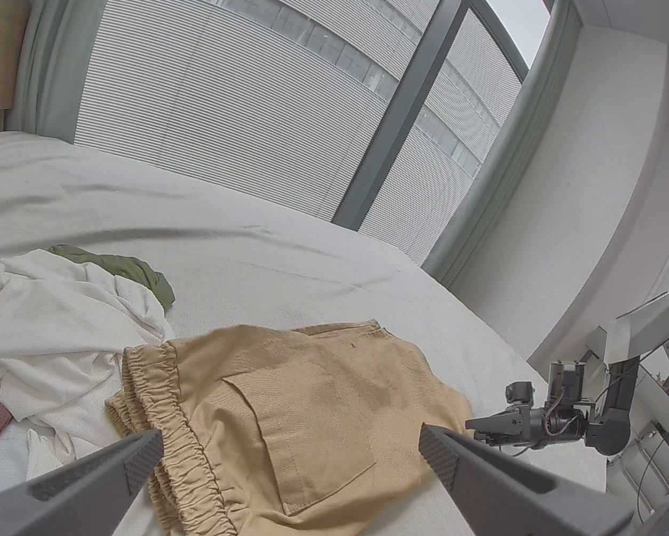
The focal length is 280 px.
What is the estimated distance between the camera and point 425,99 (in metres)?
1.32

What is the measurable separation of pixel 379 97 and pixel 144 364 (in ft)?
5.11

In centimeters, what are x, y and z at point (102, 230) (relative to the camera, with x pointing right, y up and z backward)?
(-35.2, 6.6, -33.1)

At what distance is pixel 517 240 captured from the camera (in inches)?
72.06

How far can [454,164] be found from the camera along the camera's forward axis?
161.4 cm

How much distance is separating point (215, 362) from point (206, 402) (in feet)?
0.12

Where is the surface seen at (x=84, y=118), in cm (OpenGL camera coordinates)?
(-89.1, 59.7, -69.8)

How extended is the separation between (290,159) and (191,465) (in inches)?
51.04

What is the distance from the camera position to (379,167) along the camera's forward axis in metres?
1.38

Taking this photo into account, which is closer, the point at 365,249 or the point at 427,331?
the point at 427,331

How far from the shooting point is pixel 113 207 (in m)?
0.42

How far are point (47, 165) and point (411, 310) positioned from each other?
1.01 meters

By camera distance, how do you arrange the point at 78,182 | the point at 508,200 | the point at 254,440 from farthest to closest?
the point at 508,200
the point at 78,182
the point at 254,440

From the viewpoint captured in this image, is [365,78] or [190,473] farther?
[365,78]

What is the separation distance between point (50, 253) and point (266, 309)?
0.988 feet

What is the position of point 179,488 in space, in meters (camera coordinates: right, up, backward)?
(-0.076, -0.114, -0.100)

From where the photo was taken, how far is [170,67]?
804mm

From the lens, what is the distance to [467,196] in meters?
1.72

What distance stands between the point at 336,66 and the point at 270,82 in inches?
13.00

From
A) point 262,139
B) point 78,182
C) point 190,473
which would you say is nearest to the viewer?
point 190,473

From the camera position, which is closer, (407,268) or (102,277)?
(102,277)

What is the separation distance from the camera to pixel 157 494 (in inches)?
4.13

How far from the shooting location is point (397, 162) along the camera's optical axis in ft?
4.67
